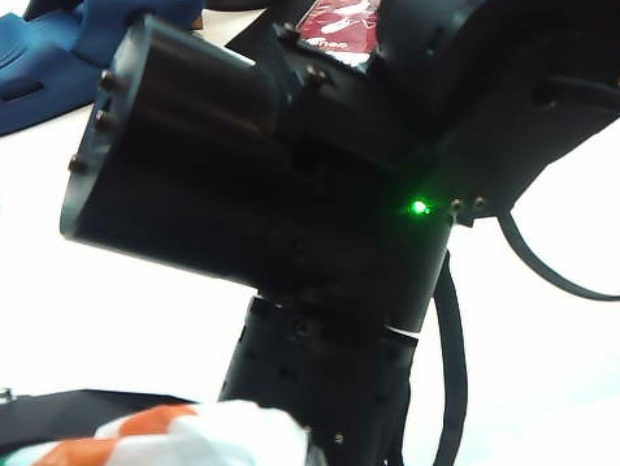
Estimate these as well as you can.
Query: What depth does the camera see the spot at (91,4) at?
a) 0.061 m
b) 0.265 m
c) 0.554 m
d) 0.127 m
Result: c)
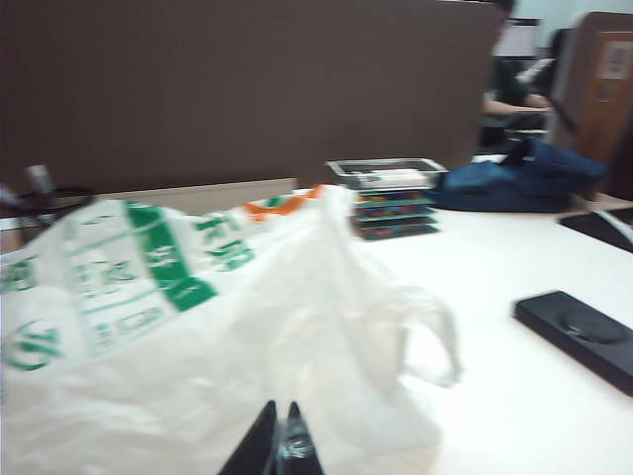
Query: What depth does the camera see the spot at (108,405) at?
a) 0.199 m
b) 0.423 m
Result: a)
